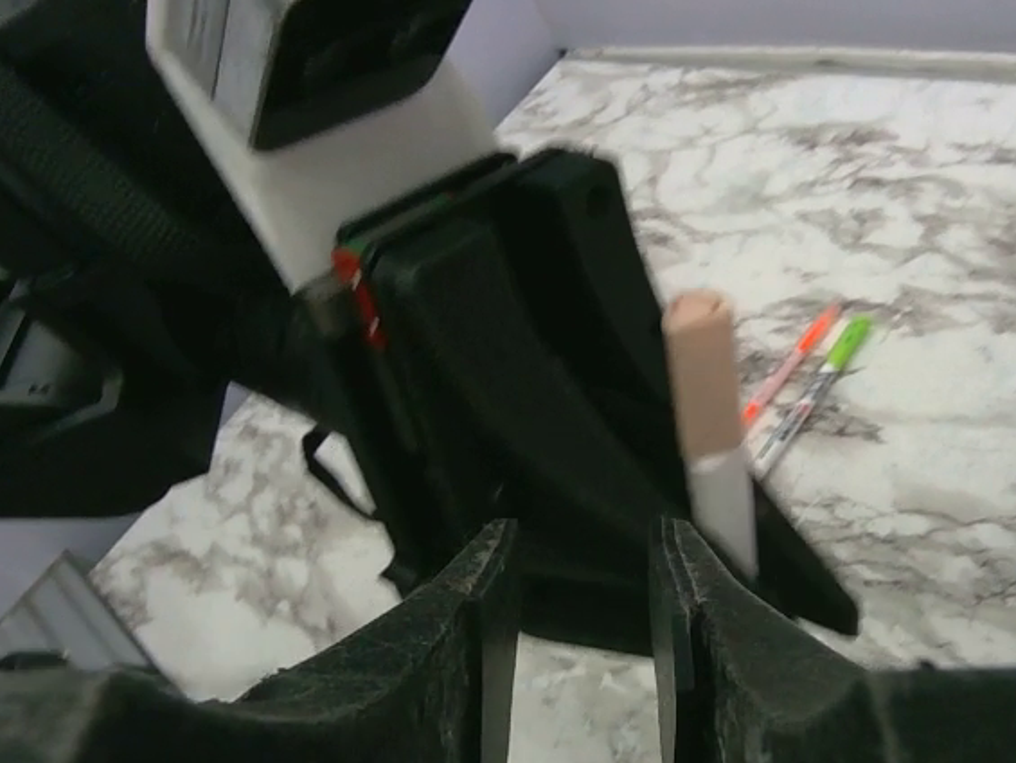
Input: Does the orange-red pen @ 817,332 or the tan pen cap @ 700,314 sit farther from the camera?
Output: The orange-red pen
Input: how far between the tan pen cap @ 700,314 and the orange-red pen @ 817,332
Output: 401 mm
